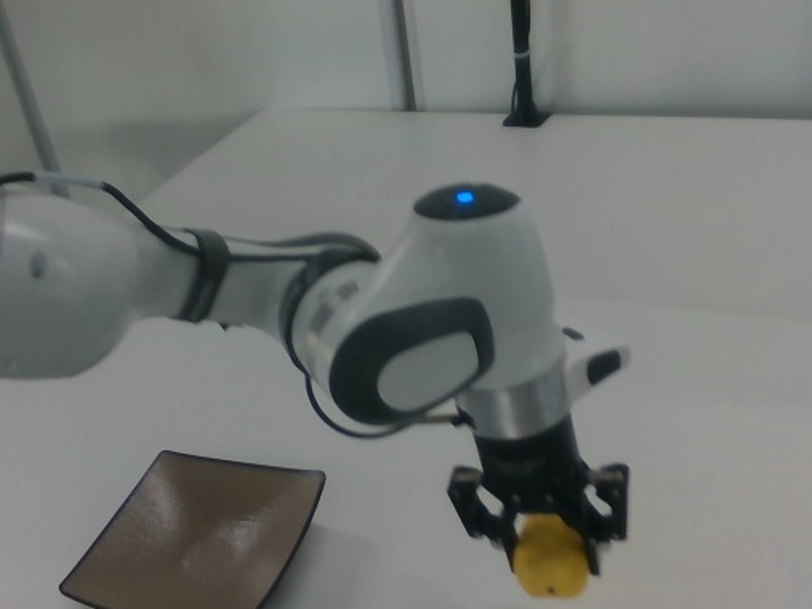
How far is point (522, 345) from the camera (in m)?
0.653
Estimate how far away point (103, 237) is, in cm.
53.3
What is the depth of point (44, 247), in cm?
50.5
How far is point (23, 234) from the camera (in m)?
0.502
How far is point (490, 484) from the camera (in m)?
0.764
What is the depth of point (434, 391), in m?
0.621
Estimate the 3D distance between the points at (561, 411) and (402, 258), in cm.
17.1
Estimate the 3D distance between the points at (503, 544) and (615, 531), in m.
0.093
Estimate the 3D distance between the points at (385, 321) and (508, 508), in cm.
24.3
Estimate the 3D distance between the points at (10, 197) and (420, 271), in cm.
25.0
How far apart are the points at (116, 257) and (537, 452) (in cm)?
34.1
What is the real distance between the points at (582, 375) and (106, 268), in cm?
35.2
